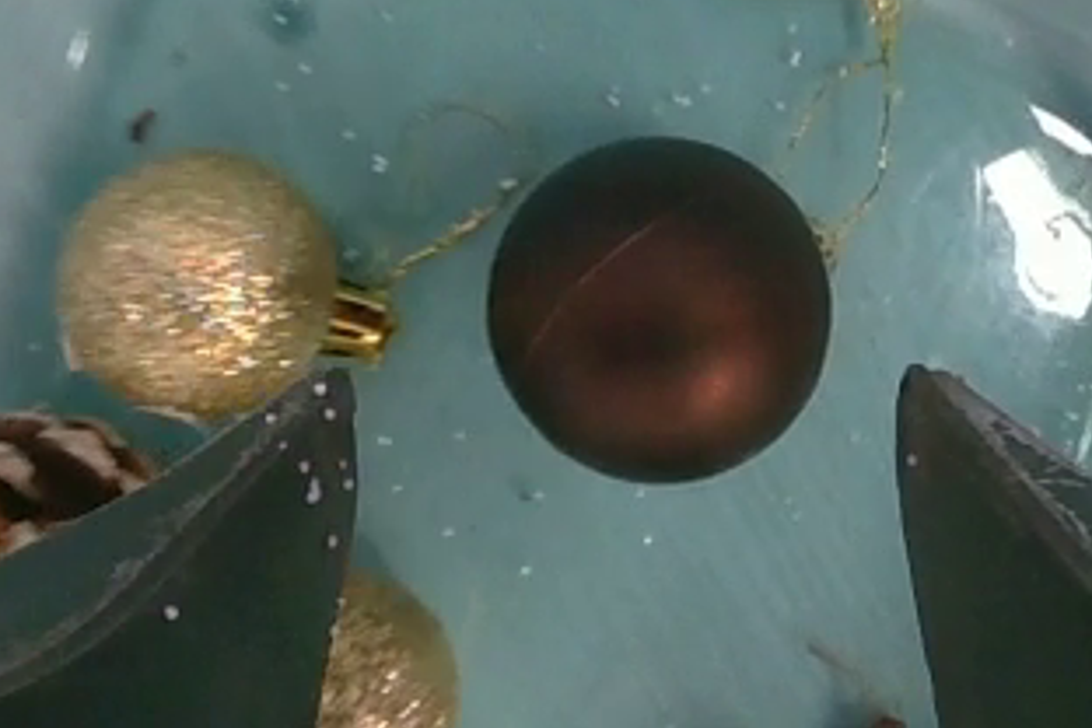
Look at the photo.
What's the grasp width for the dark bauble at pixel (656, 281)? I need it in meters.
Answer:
0.045
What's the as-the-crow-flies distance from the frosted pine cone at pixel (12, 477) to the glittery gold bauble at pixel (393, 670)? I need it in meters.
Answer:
0.058
